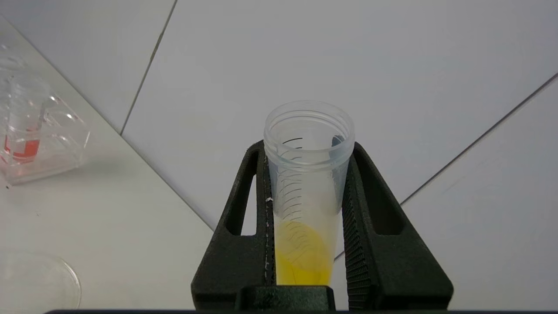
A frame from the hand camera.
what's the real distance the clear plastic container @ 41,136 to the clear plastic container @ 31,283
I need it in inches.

About 6.4 inches

